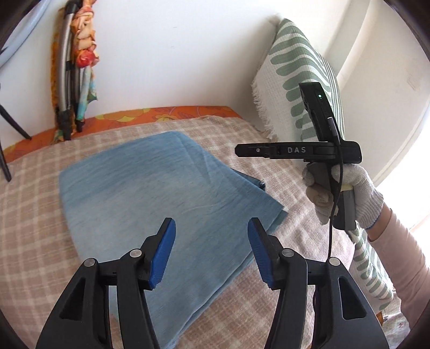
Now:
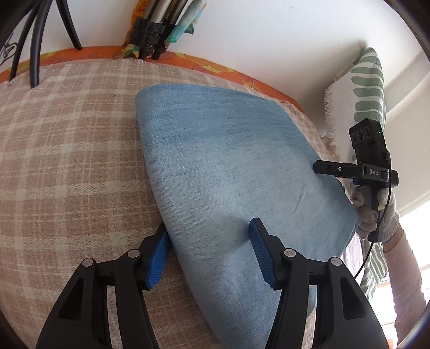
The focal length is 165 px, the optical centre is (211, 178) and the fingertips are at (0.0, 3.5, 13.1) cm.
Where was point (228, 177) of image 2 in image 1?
[106, 217]
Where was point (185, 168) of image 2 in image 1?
[81, 218]
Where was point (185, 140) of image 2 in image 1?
[80, 202]
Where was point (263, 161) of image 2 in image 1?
[134, 198]
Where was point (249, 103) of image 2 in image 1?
[128, 152]
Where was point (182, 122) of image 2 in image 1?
[78, 191]
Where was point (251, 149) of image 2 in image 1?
[124, 192]
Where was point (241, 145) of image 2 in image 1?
[116, 192]
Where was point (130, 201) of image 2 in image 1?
[68, 243]
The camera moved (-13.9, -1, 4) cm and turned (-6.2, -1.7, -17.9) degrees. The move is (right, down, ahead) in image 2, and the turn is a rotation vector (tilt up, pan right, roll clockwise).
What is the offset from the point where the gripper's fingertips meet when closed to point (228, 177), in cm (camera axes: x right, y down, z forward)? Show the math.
Same point in image 1: (106, 217)
Lens distortion: too large to triangulate
Estimated depth ≈ 12.3 cm
Right of the camera = (x − centre x) × depth ÷ focal length = (228 − 211) × 12.3 ÷ 165 = 1.3 cm
Down from the camera = (y − centre y) × depth ÷ focal length = (177 − 178) × 12.3 ÷ 165 = -0.1 cm
Offset = (right, down, depth) − fingertips = (1.3, -0.1, 12.3) − (0.0, 3.5, 13.1) = (1.3, -3.6, -0.8) cm
Would closing now pinch that exact spot? no
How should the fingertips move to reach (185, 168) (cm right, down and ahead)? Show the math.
Same point in image 1: (81, 218)
Lens distortion: too large to triangulate
Estimated depth ≈ 11.1 cm
Right of the camera = (x − centre x) × depth ÷ focal length = (185 − 211) × 11.1 ÷ 165 = -1.7 cm
Down from the camera = (y − centre y) × depth ÷ focal length = (168 − 178) × 11.1 ÷ 165 = -0.7 cm
Offset = (right, down, depth) − fingertips = (-1.7, -0.7, 11.1) − (0.0, 3.5, 13.1) = (-1.7, -4.2, -2.0) cm
Would closing now pinch that exact spot? no
